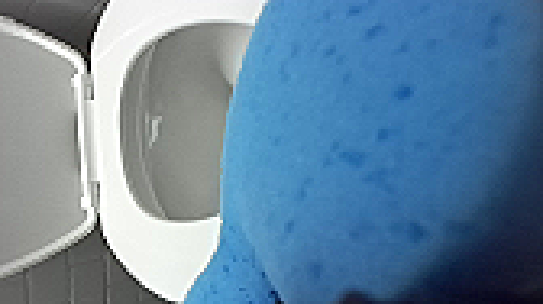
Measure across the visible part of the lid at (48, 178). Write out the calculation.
Real size: about 32.6 cm
Edge pixels: (48, 40), (48, 257)
Size in pixels = 257 - 40 = 217 px
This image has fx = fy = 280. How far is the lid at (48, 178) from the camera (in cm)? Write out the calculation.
Distance = focal length * real size / size in pixels = 280 * 32.6 / 217 = 42.1 cm
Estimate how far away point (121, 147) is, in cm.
41.6
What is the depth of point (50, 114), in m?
0.431
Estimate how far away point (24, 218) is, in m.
0.408
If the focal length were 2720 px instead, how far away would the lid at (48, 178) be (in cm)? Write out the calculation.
Distance = focal length * real size / size in pixels = 2720 * 32.6 / 217 = 408.6 cm
